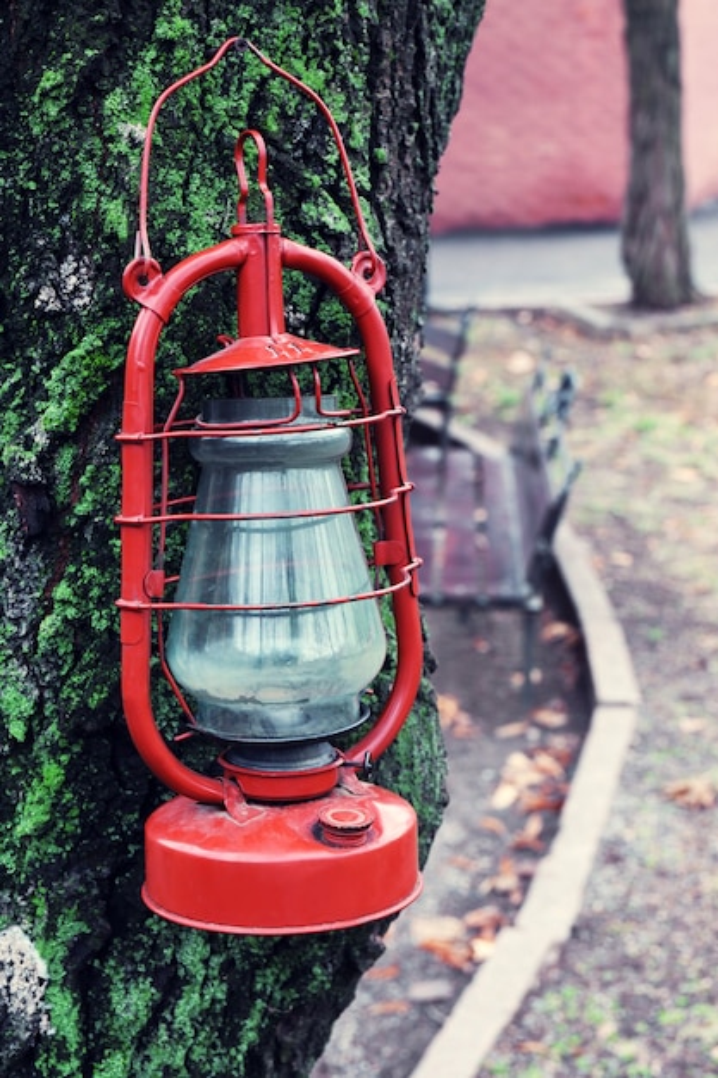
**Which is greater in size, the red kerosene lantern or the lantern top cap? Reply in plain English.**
Comparing the red kerosene lantern and the lantern top cap, the one that measures more along its longest axis is the red kerosene lantern.

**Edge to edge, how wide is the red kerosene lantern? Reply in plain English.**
The physical width of the red kerosene lantern comes out to 12.6 centimetres.

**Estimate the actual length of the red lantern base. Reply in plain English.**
At full length, the red lantern base measures close to 11.2 centimetres.

